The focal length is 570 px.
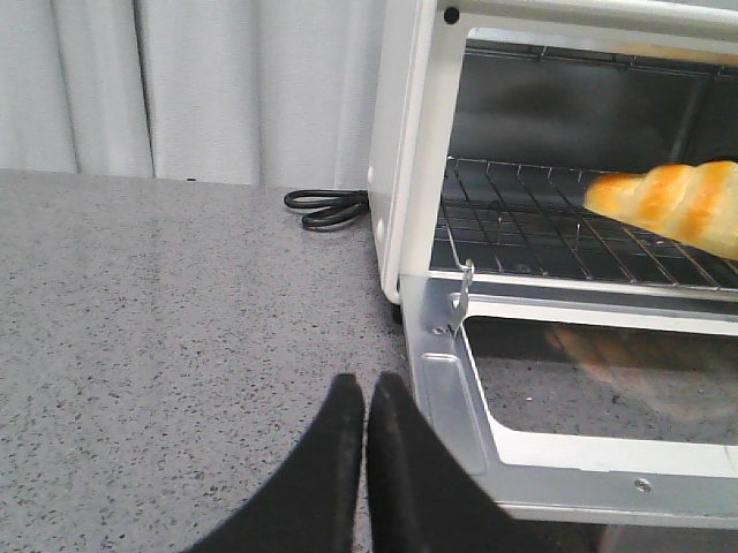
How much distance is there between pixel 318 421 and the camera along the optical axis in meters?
0.090

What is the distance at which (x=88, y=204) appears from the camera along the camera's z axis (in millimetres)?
511

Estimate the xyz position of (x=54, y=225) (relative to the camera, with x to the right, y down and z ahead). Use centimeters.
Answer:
(-25.6, -2.3, 46.6)

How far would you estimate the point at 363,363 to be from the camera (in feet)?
1.083

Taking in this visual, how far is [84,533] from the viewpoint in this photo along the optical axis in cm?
21.8

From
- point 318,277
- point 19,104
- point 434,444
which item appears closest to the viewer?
point 434,444

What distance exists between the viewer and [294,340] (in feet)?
1.136

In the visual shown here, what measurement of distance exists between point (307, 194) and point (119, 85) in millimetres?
203

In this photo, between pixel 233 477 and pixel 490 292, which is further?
pixel 490 292

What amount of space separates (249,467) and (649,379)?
0.235 meters

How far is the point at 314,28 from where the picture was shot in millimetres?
541

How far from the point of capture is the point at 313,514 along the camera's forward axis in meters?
0.066

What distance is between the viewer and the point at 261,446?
26.6cm

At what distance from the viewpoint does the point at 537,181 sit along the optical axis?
53.6 cm

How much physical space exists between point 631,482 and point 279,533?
19.6cm

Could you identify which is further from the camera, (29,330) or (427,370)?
(29,330)

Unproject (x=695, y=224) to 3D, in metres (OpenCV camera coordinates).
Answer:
(0.182, -0.016, 0.320)

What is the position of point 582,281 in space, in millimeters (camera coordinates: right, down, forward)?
(134, 18, 359)

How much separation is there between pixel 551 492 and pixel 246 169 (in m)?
0.460

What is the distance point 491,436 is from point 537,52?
36.5 cm

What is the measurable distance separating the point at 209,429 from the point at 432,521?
230mm

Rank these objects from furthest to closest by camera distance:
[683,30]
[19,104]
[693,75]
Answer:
[19,104], [693,75], [683,30]

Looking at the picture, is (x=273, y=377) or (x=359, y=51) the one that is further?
(x=359, y=51)
